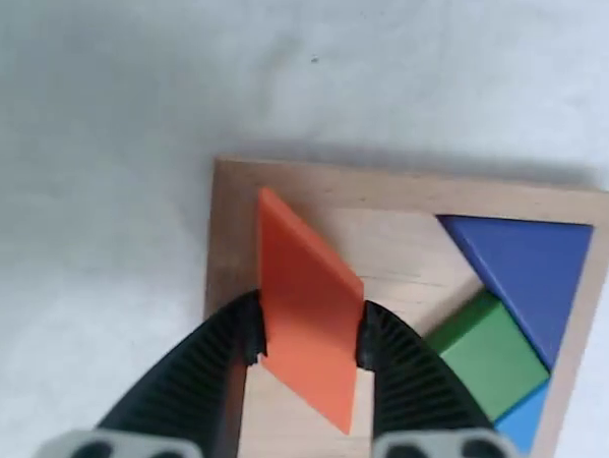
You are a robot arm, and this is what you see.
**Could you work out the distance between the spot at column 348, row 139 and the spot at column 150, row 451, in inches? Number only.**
3.1

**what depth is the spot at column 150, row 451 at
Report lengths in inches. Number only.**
2.9

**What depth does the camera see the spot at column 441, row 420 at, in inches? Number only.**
3.2

